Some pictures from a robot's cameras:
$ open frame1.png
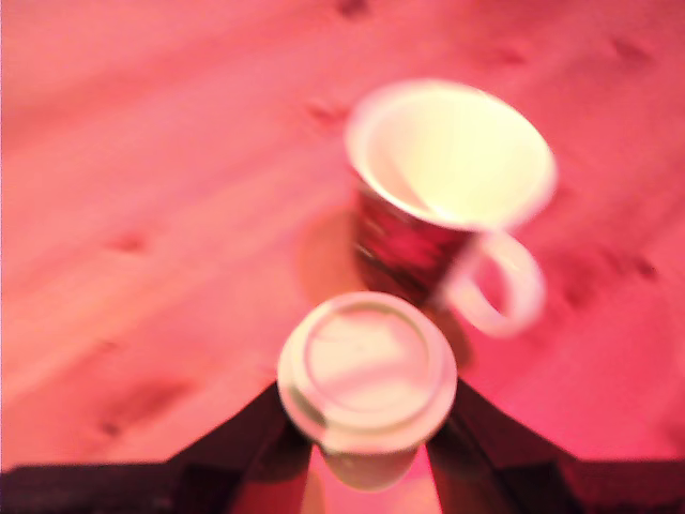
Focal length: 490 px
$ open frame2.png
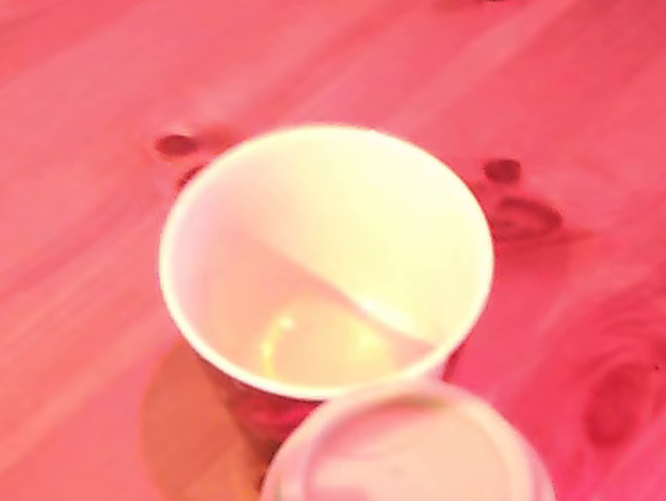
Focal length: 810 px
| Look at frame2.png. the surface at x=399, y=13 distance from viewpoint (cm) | 36.8 |
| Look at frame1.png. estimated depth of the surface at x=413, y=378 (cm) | 9.2 |
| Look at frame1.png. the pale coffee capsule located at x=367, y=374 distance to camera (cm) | 9.2 |
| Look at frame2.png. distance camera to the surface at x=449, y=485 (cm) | 9.3 |
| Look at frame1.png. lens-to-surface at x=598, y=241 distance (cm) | 27.9 |
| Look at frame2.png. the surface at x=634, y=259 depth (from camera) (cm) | 29.1 |
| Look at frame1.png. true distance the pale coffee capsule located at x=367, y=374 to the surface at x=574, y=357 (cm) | 18.3 |
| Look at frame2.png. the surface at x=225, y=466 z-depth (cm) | 24.9 |
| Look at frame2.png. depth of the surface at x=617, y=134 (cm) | 32.5 |
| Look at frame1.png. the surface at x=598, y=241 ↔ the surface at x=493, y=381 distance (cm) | 11.4 |
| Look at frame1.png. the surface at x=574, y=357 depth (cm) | 23.7 |
